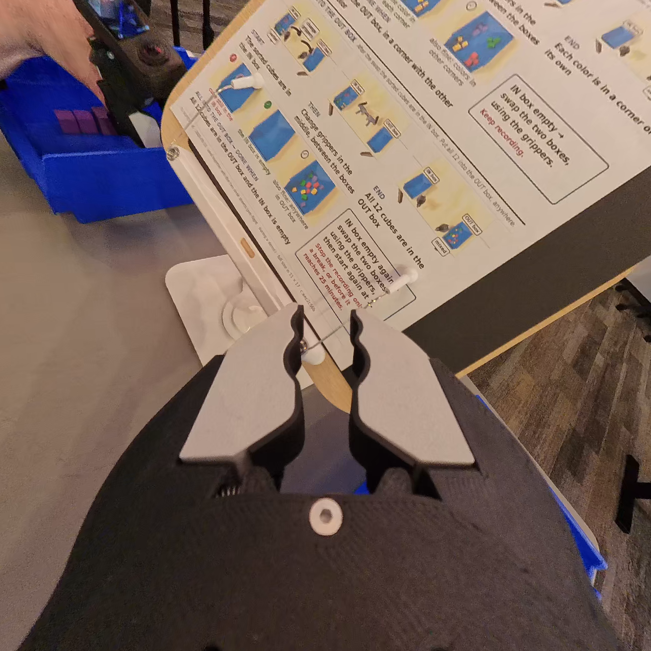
Pixel (592, 279) lies at roughly 159 mm from the camera.
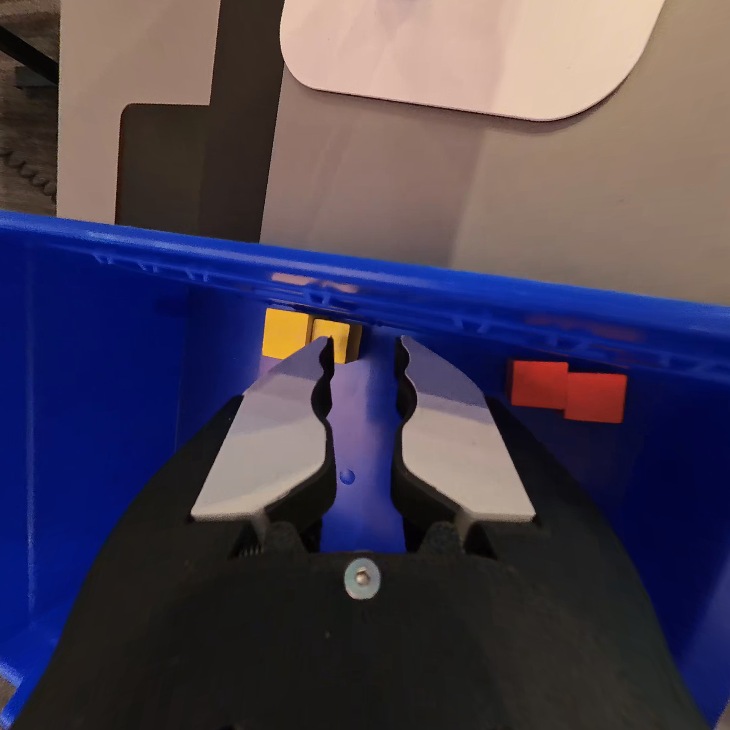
Pixel (642, 497) lies at roughly 130 mm from the camera.
